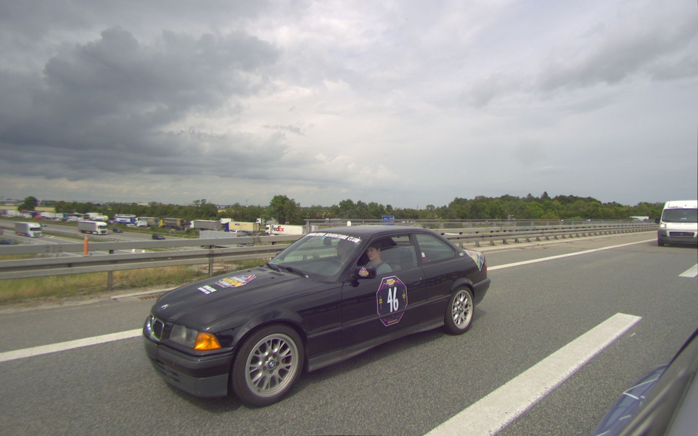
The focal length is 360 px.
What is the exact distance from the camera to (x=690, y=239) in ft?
58.9

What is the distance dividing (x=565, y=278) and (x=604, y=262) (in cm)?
422

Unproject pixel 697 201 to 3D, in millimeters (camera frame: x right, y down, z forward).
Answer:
(18369, -625, 18781)

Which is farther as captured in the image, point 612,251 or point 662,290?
point 612,251

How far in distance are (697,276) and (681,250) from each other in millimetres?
8806

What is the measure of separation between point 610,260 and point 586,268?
282 cm

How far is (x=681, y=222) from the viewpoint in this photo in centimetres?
1826

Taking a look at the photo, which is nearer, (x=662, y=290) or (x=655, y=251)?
(x=662, y=290)

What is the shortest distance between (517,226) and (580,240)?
5.83m

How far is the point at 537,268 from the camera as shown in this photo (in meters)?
9.91

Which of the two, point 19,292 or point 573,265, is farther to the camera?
point 573,265

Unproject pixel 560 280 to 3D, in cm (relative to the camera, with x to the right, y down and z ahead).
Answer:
(493, 146, 823)

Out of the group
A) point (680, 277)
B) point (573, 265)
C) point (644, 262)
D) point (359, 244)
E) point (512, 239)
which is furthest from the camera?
point (512, 239)

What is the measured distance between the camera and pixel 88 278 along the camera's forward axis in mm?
7977

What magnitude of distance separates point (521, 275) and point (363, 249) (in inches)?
211

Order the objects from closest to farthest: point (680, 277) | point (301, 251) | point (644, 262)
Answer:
point (301, 251), point (680, 277), point (644, 262)

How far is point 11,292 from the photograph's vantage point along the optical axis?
22.6 feet

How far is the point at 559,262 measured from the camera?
11.3 metres

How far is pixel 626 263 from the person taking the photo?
37.0 feet

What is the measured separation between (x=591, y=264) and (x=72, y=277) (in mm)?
13840

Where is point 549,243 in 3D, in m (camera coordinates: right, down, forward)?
(10.57, 1.48, 18.59)

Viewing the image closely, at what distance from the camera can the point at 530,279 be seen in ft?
27.2

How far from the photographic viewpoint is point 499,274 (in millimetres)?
8958
